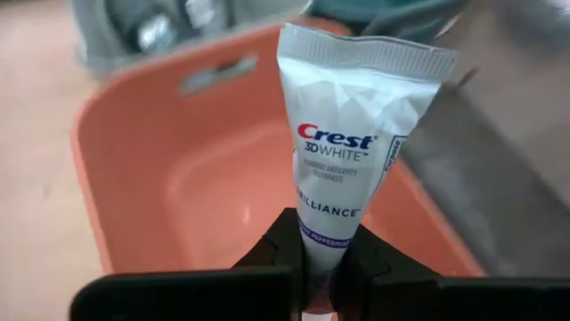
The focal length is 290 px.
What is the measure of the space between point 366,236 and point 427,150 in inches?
7.06

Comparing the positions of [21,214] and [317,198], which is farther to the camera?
[21,214]

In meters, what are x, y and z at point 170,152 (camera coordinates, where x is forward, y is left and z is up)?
(0.179, 0.073, 0.007)

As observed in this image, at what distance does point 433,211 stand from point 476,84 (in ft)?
0.603

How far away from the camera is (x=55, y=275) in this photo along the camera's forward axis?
6.48 inches

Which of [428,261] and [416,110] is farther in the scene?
[428,261]

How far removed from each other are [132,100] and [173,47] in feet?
0.270

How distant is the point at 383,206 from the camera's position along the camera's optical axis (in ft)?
0.572

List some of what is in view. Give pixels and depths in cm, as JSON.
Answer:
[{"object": "white Crest tube", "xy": [350, 134], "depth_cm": 5.9}]

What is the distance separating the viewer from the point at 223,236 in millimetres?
180

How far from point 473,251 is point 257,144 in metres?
0.166

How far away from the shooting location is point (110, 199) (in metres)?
0.122

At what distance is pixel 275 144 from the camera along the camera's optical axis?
205 millimetres

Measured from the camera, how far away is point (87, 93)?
218 millimetres

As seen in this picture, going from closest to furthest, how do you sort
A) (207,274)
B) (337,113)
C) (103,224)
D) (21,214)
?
1. (207,274)
2. (337,113)
3. (103,224)
4. (21,214)

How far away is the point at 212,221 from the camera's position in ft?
0.597

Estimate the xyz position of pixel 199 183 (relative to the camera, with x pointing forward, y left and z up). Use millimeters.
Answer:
(191, 58, -13)

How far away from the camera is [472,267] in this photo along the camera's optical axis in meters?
0.137
